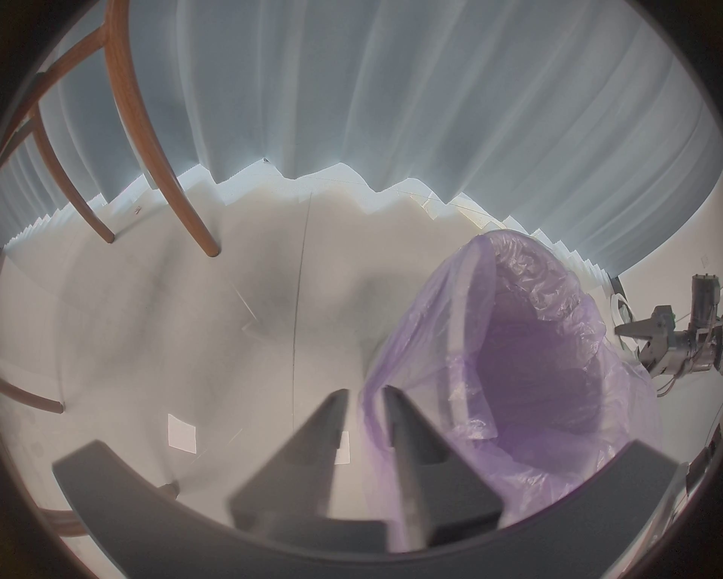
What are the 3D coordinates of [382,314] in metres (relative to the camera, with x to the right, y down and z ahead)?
(0.036, 0.044, 0.342)

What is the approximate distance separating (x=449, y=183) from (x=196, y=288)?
1.991ft

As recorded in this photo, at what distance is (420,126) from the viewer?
1.086 ft

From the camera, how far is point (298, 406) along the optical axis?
0.251 m

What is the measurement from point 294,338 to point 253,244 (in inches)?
7.79

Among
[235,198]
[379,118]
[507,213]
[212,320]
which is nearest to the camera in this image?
[212,320]

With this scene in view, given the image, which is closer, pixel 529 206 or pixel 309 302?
pixel 309 302

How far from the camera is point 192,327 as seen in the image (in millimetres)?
255

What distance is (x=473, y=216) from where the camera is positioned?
55.5 centimetres

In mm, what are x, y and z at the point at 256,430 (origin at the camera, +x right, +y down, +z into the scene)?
(-150, 202, 221)

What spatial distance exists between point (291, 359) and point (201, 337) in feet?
0.503

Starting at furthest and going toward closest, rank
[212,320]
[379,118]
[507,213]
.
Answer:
[507,213] → [379,118] → [212,320]

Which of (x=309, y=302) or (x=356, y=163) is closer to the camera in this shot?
(x=309, y=302)

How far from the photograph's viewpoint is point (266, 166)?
43.3cm

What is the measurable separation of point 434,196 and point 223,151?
21.99 inches

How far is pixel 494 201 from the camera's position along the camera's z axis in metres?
0.497

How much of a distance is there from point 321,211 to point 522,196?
562 mm

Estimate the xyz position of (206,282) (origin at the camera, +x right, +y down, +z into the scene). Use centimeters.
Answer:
(-27.2, -1.2, 28.8)

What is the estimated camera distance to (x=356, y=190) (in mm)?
465

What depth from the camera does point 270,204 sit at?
0.386 m

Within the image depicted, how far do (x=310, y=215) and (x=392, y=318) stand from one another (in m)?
0.273

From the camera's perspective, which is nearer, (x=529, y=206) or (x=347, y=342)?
(x=347, y=342)

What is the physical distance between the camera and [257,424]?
225 mm
